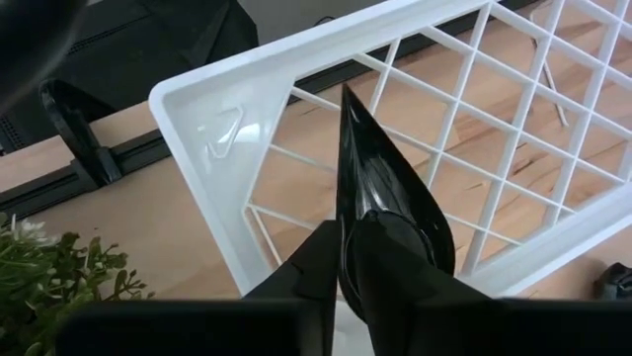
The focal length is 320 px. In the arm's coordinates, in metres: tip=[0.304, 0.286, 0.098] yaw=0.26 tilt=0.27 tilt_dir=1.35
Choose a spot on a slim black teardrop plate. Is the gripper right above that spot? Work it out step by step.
Slim black teardrop plate: at (370, 183)
Going straight down, the gripper lands at: (305, 183)
Offset right in the image ≈ 0.009 m
Offset up in the image ≈ 0.018 m
Image right, in the arm's axes = (cos(yaw), sin(yaw)) = (cos(0.26), sin(0.26)) = (0.966, 0.257)
Image up, in the arm's axes = (-sin(yaw), cos(yaw)) = (-0.257, 0.966)
Move = offset right × image right + offset up × image up = 0.009 × (0.966, 0.257) + 0.018 × (-0.257, 0.966) = (0.004, 0.020) m
New position = tip + move = (0.304, 0.286) + (0.004, 0.020) = (0.308, 0.306) m
Length of the move = √(0.004² + 0.020²) = 0.02040 m
Lined up (within 0.02 m)? 0.02040 ≥ 0.02, so no
